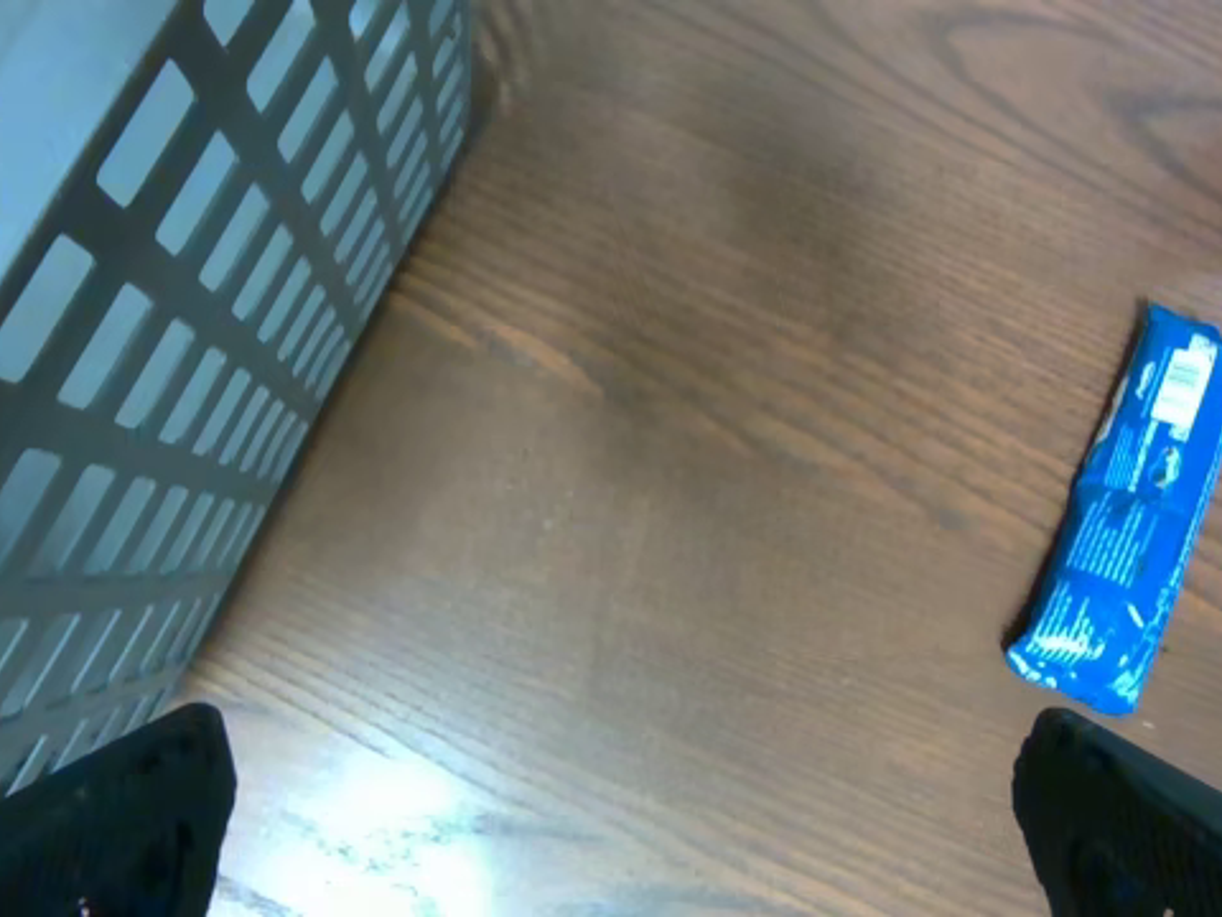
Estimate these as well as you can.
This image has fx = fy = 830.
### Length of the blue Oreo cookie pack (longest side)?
18.5cm.

